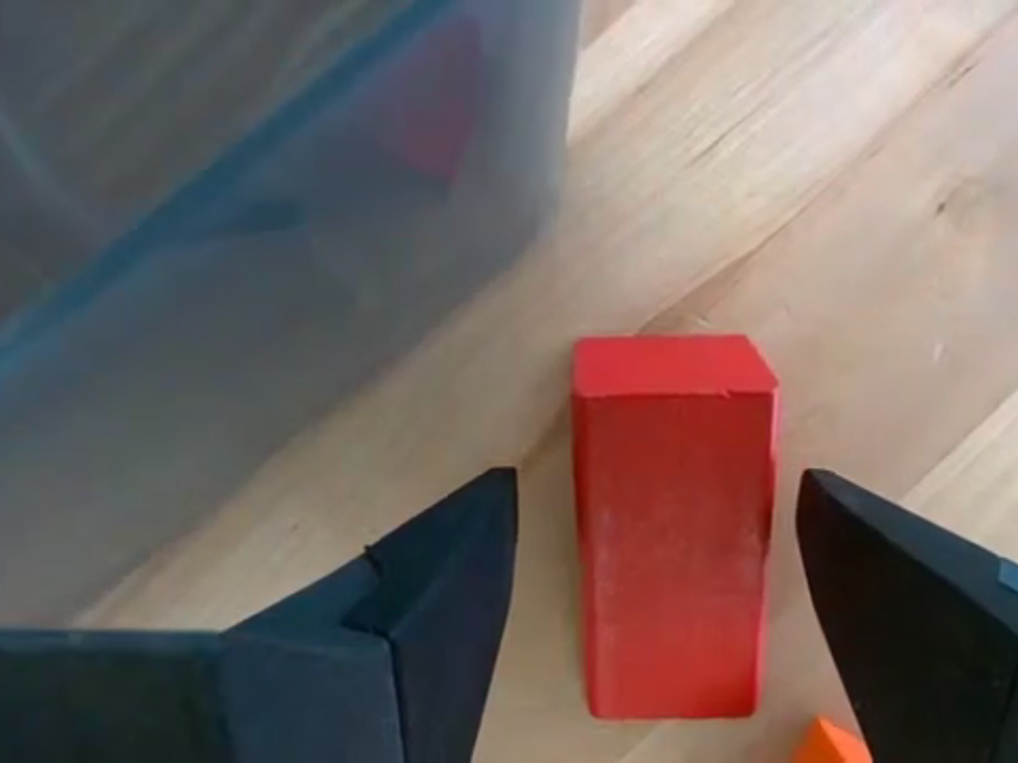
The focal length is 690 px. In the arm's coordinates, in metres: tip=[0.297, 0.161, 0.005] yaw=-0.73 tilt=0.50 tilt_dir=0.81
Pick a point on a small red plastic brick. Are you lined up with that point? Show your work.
Small red plastic brick: at (673, 520)
Spot straight below the gripper: (653, 507)
Offset right in the picture ≈ 0.003 m
Offset up in the picture ≈ -0.002 m
Picture right, in the arm's axes = (cos(yaw), sin(yaw)) = (cos(-0.73), sin(-0.73)) = (0.745, -0.667)
Picture up, in the arm's axes = (-sin(yaw), cos(yaw)) = (0.667, 0.745)
Move = offset right · picture right + offset up · picture up = 0.003 · (0.745, -0.667) + (-0.002) · (0.667, 0.745) = (0.001, -0.003) m
Target = tip + move = (0.297, 0.161) + (0.001, -0.003) = (0.298, 0.158) m
Distance to move = √(0.001² + (-0.003)²) = 0.003 m
Lined up (within 0.02 m)? 0.003 < 0.02, so yes
